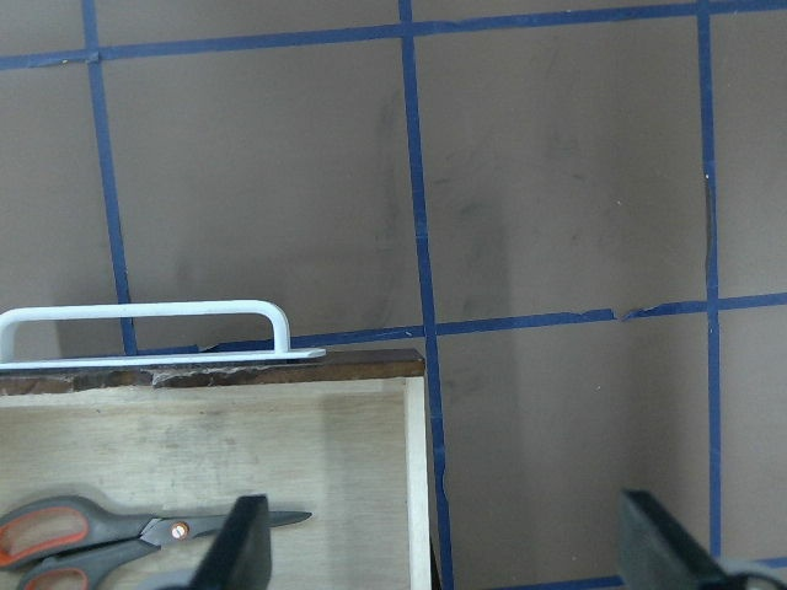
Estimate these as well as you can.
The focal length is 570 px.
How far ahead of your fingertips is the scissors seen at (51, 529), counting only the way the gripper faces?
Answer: Approx. 7.6 inches.
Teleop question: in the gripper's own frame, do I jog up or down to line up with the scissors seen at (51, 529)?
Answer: Shift down.
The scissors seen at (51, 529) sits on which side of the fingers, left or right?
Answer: Looks like left.
